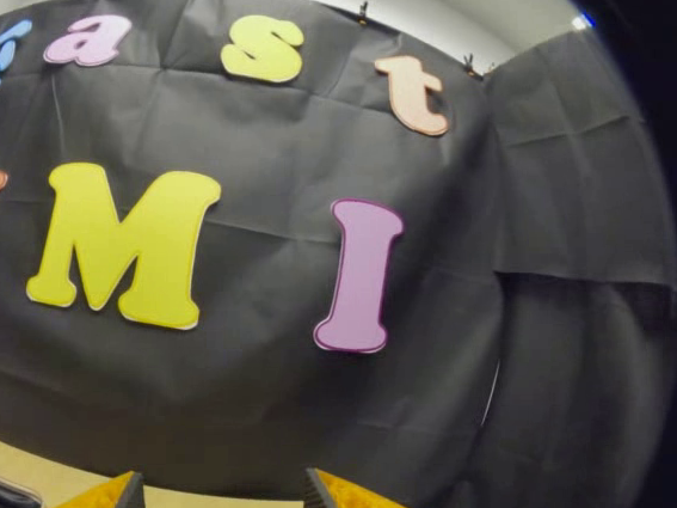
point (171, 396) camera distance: 24.5 inches
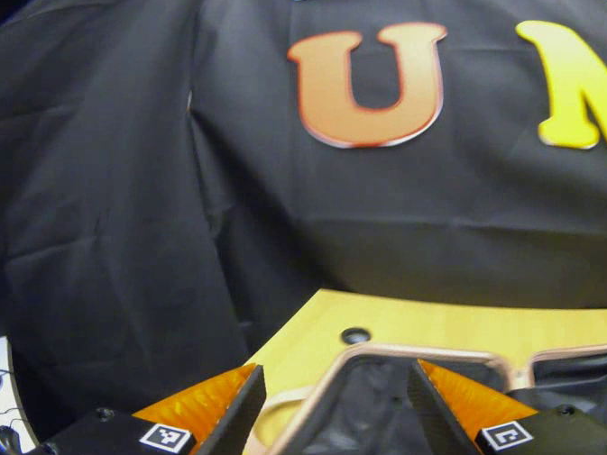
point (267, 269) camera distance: 24.1 inches
